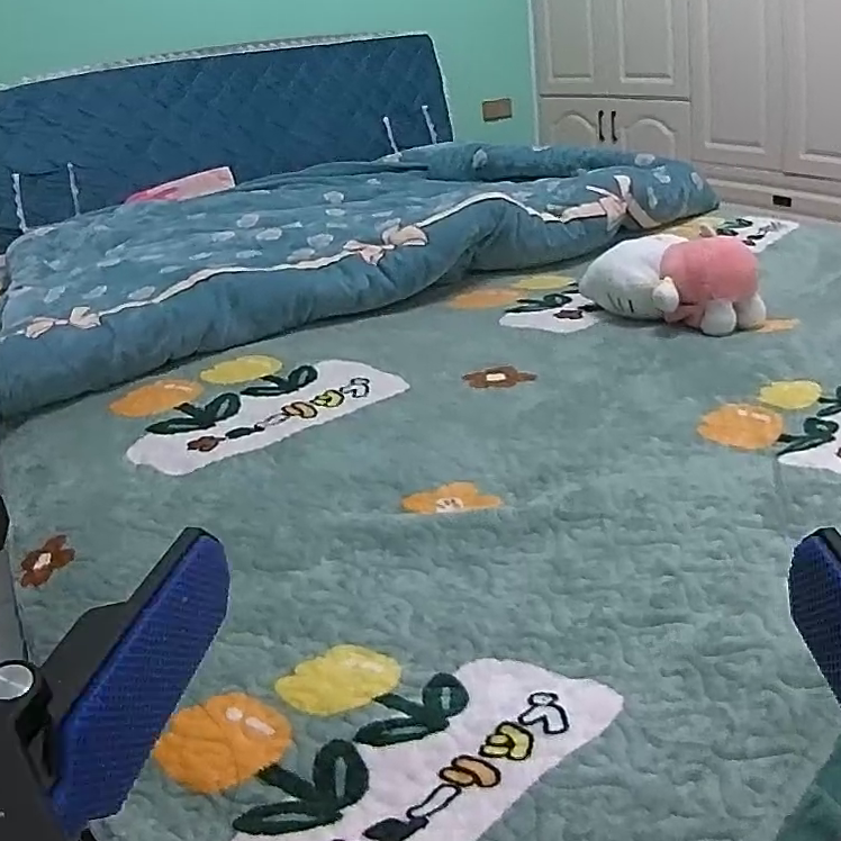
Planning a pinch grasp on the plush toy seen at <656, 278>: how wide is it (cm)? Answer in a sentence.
The real-world width of the plush toy seen at <656, 278> is close to 11.7 cm.
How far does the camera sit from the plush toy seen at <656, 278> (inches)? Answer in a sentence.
The range from the camera to the plush toy seen at <656, 278> is 37.1 in.
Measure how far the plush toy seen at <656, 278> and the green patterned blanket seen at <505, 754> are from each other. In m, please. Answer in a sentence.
The Euclidean distance from the plush toy seen at <656, 278> to the green patterned blanket seen at <505, 754> measures 0.716 m.
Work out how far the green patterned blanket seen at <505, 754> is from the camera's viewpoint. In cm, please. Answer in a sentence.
The camera is separated from the green patterned blanket seen at <505, 754> by 33.7 cm.
